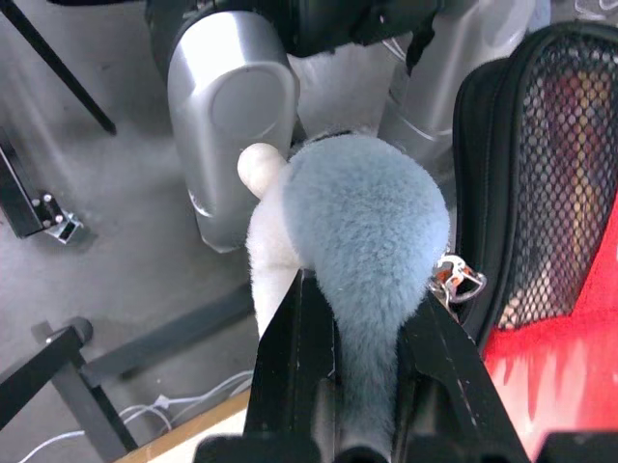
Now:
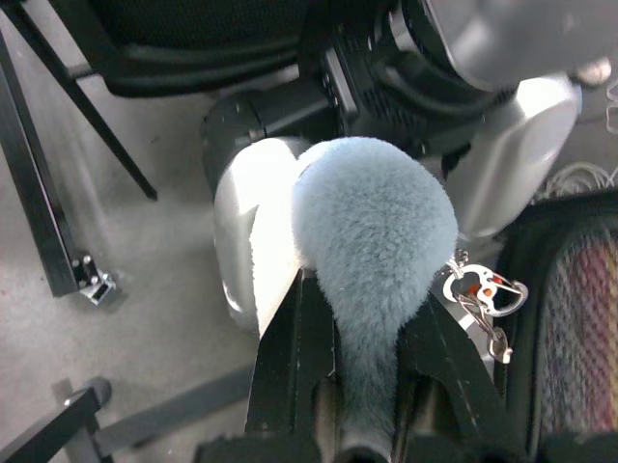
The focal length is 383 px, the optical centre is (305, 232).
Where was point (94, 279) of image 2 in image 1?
[58, 218]
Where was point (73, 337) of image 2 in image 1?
[45, 279]
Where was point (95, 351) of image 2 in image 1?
[70, 292]
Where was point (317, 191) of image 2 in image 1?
moved
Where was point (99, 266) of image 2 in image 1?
[63, 207]
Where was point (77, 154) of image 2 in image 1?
[20, 86]
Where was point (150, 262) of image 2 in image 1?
[116, 200]
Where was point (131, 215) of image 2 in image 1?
[90, 151]
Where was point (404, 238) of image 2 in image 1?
moved
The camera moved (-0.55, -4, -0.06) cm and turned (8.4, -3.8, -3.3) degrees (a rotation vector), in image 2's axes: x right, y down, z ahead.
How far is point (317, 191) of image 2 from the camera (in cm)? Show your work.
In image 1: it moved, so can't triangulate
Estimated depth ~ 7.7 cm
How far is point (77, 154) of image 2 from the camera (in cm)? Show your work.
In image 1: (20, 86)
Lens distortion: too large to triangulate
Estimated depth ~ 86.9 cm
